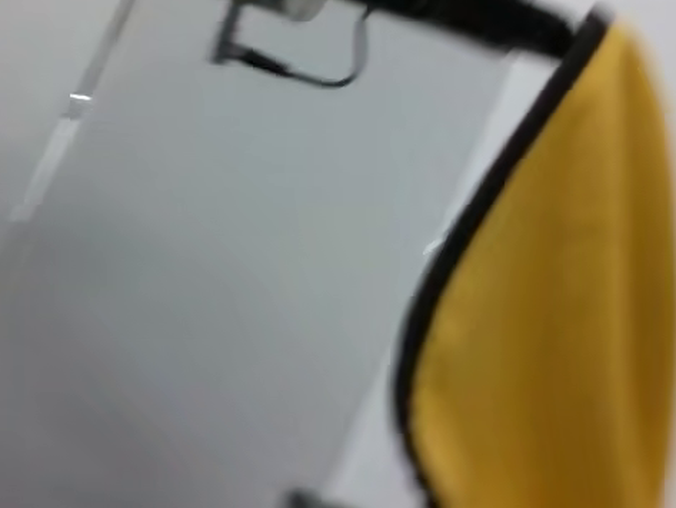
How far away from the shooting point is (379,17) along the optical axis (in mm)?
879

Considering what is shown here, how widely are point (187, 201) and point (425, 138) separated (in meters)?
0.275

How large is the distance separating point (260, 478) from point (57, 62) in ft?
1.340

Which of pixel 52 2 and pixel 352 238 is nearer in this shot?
pixel 52 2

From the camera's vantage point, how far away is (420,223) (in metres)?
0.908

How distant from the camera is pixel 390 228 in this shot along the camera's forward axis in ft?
2.913

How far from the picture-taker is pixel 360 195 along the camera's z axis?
868 mm

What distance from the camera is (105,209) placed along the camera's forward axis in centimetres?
72.9

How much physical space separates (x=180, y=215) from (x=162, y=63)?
5.25 inches

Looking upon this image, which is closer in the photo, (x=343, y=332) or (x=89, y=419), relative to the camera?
(x=89, y=419)

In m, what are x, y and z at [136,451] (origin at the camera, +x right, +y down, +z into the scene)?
(-0.172, 0.169, 0.734)

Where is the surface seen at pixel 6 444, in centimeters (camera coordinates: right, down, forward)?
(-26.2, 15.0, 67.6)

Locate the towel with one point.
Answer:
(558, 358)

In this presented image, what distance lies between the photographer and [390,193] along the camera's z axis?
88.8 cm

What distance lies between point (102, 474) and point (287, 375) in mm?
194

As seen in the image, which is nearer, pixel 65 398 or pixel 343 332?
pixel 65 398

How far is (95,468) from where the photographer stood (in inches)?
28.07

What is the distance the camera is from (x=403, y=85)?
0.897 metres
